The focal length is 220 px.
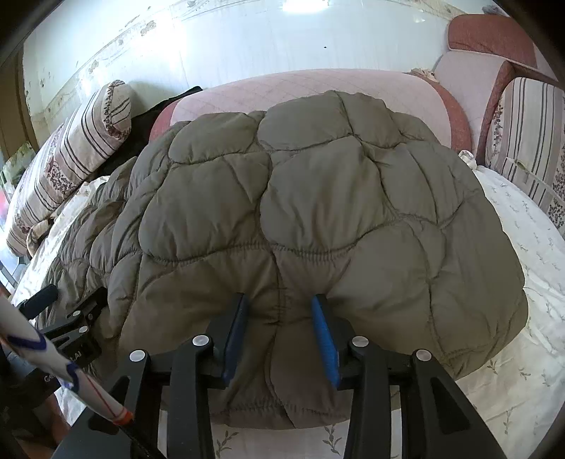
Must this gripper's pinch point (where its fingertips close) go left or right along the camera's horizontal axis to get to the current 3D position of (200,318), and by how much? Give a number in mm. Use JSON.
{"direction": "left", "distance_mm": 46}

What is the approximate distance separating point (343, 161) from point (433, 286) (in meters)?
0.111

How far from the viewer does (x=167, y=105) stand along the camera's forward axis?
47.4cm

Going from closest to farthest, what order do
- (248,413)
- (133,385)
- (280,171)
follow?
(133,385) < (248,413) < (280,171)

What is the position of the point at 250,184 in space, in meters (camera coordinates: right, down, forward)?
(-0.020, -0.043, 0.153)

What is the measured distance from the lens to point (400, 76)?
1.113 feet

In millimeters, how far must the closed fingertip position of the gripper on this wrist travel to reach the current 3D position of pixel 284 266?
23

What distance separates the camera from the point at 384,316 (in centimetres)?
10.4

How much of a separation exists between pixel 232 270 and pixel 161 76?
0.780 m

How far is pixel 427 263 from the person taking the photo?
11.7cm

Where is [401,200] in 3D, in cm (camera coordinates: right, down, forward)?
(9.0, -3.1, 13.8)

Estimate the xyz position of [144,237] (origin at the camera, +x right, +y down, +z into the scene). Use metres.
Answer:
(-0.098, -0.004, 0.137)

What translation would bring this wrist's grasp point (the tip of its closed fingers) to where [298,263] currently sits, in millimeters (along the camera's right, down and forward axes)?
(11, -24, 0)

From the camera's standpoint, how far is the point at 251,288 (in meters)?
0.125

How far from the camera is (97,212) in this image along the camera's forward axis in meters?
0.189

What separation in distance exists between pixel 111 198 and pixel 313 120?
261 millimetres

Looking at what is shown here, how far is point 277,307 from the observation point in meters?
0.120

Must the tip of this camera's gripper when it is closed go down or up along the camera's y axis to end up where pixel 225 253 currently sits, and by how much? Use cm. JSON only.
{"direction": "up", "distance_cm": 3.0}

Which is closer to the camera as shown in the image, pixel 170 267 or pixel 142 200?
pixel 170 267

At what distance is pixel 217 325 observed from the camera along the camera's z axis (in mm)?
81

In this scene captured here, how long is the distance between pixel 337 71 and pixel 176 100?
0.421 m

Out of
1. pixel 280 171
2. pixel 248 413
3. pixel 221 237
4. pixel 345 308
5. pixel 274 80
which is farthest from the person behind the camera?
pixel 274 80

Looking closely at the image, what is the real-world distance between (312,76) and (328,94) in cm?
24.1

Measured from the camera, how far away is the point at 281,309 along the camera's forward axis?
0.120 meters

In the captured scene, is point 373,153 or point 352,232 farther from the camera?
point 373,153

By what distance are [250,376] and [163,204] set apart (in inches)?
5.23
